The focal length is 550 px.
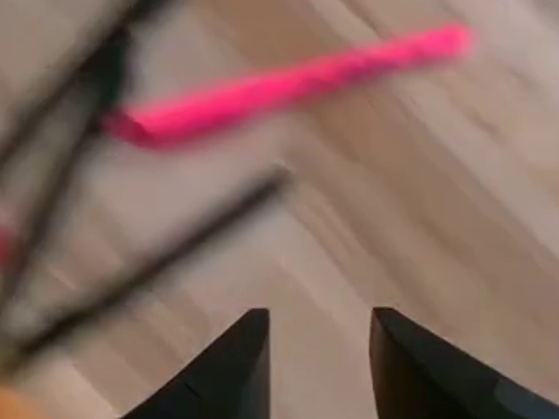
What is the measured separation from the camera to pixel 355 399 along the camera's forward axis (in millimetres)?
203

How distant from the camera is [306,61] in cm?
21.5

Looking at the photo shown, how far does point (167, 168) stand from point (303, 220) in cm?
5.8

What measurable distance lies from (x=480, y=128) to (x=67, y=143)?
16.3 cm

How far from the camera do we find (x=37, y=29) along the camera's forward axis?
0.228 metres

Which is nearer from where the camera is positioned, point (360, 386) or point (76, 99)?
point (360, 386)

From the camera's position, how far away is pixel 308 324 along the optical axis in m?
0.207

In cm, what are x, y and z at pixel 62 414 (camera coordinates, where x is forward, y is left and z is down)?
(21.4, 8.8, 8.3)

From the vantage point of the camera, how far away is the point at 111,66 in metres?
0.221

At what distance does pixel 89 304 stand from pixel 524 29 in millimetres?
199

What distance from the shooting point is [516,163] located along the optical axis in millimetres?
204

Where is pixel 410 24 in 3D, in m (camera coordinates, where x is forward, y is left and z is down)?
(0.212, -0.050, -0.071)

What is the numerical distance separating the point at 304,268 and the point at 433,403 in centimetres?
13.6

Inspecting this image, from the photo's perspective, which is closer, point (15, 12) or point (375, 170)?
point (375, 170)

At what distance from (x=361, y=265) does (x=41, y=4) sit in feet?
0.559

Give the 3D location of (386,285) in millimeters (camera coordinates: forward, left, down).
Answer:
(205, -41, 29)

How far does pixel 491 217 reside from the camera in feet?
0.667

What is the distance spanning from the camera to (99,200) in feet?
0.720

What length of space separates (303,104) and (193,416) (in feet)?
0.547

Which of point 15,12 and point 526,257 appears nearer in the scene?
point 526,257

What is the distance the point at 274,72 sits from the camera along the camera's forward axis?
0.216 metres
